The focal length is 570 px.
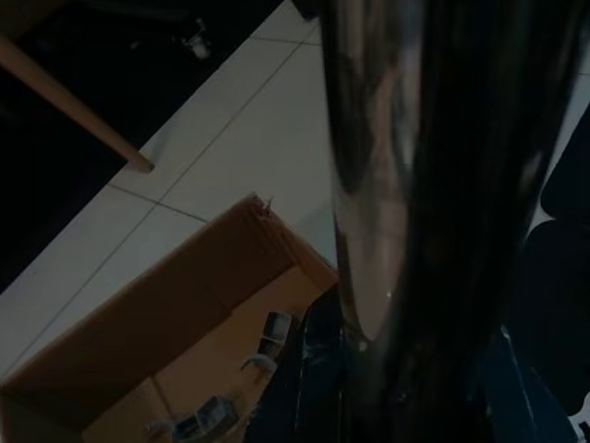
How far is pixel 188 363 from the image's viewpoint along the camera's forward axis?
32.12 inches

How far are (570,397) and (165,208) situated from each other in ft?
2.471

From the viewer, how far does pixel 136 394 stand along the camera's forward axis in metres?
0.816

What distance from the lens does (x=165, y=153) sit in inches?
46.18

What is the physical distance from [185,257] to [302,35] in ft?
2.300

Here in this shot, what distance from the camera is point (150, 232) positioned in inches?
40.72

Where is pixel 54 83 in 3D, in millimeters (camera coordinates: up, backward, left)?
(234, -1002, 407)

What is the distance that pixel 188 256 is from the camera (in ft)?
2.492

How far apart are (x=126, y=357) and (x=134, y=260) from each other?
24.4 cm

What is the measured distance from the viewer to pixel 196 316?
81.5 centimetres

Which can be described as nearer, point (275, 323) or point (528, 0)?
point (528, 0)

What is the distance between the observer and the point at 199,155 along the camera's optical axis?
1.122 m

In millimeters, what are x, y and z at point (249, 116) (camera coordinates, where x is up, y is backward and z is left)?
(209, -1143, 89)

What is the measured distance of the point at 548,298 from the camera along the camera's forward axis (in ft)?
2.171

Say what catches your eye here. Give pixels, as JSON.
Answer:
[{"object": "upright shiny metal tube", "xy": [467, 106]}]

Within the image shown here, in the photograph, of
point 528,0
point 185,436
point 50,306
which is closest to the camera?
point 528,0

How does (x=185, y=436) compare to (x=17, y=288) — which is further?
(x=17, y=288)
